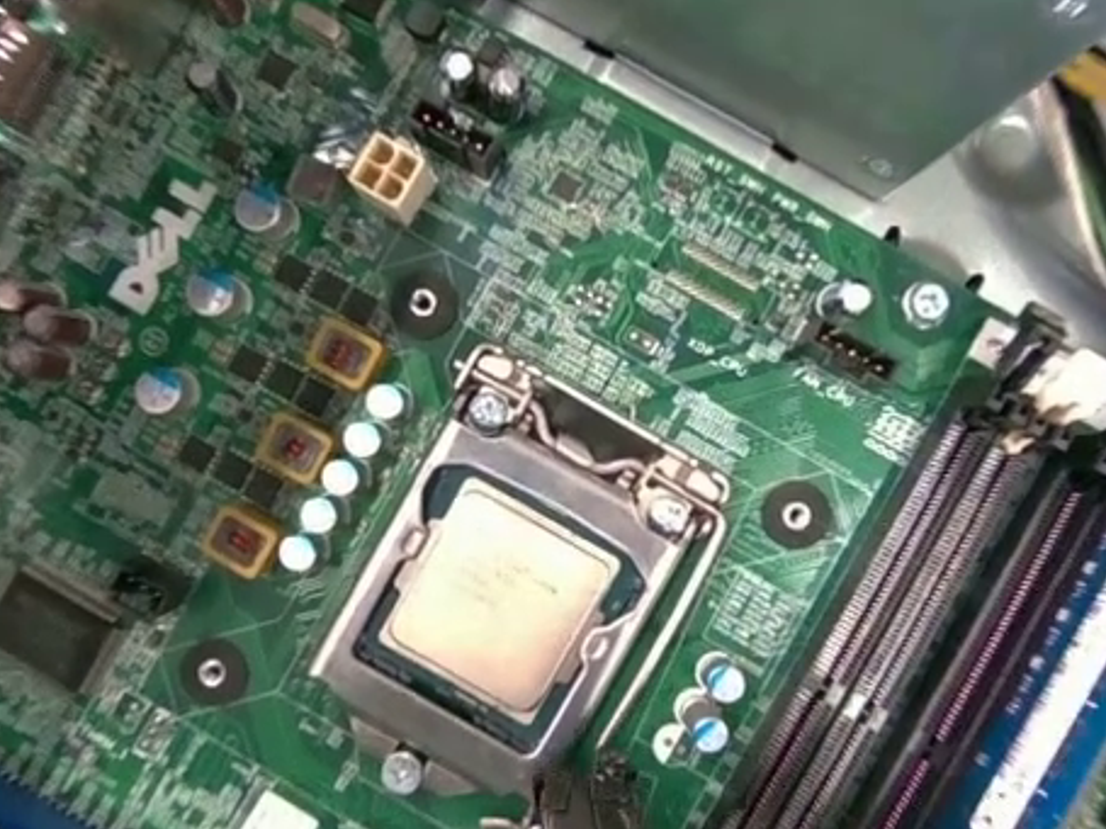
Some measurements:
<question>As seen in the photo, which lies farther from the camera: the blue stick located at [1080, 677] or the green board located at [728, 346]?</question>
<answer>green board</answer>
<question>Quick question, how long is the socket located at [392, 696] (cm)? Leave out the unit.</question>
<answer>7.5</answer>
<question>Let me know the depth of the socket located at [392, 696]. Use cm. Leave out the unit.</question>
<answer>16.5</answer>
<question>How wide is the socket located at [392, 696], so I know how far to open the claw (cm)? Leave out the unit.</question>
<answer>5.3</answer>
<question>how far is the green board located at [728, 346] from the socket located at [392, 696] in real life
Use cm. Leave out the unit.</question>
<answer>8.4</answer>
